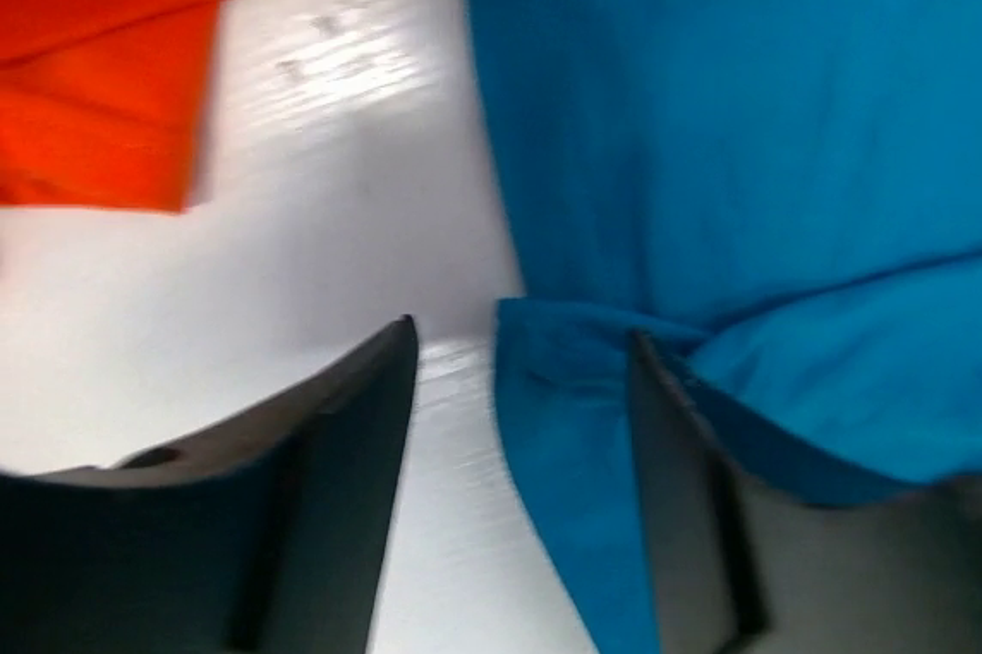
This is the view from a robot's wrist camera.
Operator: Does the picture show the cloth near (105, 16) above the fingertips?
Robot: Yes.
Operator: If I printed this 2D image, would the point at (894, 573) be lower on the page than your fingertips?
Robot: Yes.
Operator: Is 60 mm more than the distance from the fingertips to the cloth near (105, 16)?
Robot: No.
